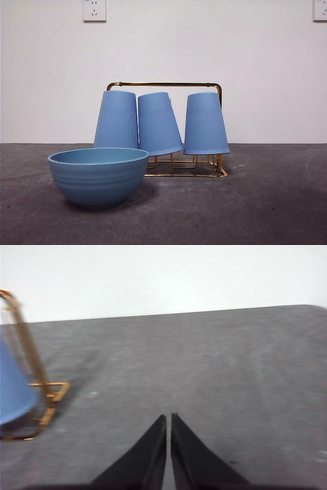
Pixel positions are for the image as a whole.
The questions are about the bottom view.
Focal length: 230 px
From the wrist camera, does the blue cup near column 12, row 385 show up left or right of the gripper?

The blue cup near column 12, row 385? left.

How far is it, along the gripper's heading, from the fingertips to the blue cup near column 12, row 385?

Roughly 137 mm ahead of the tips.

